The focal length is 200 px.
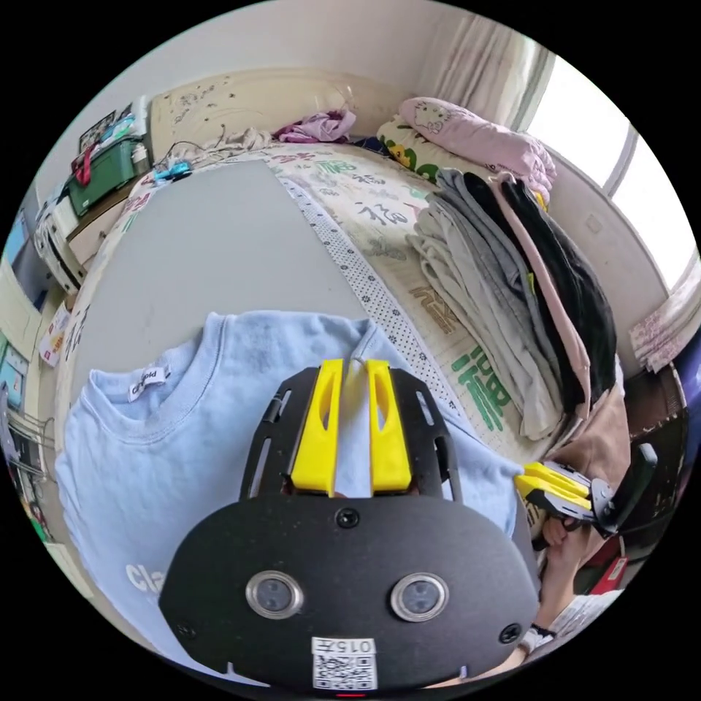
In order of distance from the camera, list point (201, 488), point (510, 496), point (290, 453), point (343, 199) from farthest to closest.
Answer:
1. point (343, 199)
2. point (510, 496)
3. point (201, 488)
4. point (290, 453)

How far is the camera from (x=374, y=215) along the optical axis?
41.7 centimetres

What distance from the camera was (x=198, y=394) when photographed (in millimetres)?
171

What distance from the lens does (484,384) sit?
0.264 m

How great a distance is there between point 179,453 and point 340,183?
0.753 meters

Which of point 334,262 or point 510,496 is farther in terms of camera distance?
point 334,262

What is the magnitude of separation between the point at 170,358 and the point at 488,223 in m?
0.478

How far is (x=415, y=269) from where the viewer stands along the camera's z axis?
1.117 feet

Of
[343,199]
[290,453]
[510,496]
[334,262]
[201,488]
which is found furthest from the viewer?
[343,199]

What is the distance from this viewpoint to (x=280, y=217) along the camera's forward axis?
348 millimetres

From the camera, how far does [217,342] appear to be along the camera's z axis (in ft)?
0.630

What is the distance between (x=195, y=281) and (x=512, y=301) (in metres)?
0.485

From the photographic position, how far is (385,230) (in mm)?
388

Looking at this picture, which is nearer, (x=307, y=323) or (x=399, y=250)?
(x=307, y=323)

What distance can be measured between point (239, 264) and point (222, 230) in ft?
0.457

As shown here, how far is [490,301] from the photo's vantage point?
0.893 feet

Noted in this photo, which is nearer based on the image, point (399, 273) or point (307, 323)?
point (307, 323)

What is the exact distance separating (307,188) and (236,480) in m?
0.665

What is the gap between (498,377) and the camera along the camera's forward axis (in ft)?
0.896

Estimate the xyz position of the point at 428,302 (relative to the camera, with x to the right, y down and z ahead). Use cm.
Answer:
(12.1, -8.7, 30.9)

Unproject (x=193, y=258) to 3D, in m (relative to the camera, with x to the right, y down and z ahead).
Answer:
(-0.276, -0.170, 0.264)

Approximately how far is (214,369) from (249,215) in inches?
14.28

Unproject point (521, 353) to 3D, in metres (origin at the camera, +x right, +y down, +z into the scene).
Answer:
(0.251, -0.006, 0.246)
